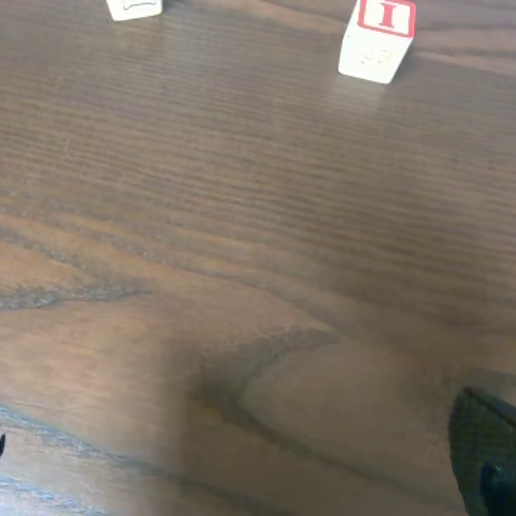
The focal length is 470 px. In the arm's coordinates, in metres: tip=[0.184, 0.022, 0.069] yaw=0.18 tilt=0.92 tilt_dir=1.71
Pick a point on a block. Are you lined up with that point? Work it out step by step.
Block: at (379, 37)
Spot straight below the gripper: (202, 459)
Gap right in the picture ≈ 0.083 m
Gap up in the picture ≈ 0.194 m
Picture right, in the arm's axes = (cos(yaw), sin(yaw)) = (cos(0.18), sin(0.18)) = (0.984, 0.179)
Picture up, in the arm's axes = (-sin(yaw), cos(yaw)) = (-0.179, 0.984)
Move = gap right × picture right + gap up × picture up = 0.083 × (0.984, 0.179) + 0.194 × (-0.179, 0.984) = (0.047, 0.206) m
Target = tip + move = (0.184, 0.022) + (0.047, 0.206) = (0.231, 0.228) m
Length of the move = √(0.047² + 0.206²) = 0.211 m
Lined up (within 0.02 m)? 0.211 ≥ 0.02, so no
